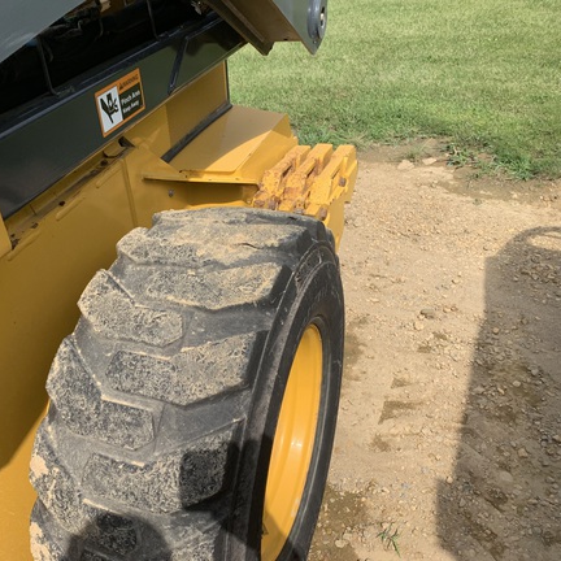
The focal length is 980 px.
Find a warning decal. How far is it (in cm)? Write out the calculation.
Location: (120, 101)
Endpoints: (101, 131), (139, 70)
Size in pixels = sqrt((139 - 101)**2 + (131 - 70)**2) = 72 px
Physical size ~ 9.0 cm
Depth = focal length * physical size / size in pixels = 980 * 9.0 / 72 = 122.5 cm
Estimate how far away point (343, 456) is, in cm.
161.5
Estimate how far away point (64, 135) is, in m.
1.131
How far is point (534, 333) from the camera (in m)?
1.825
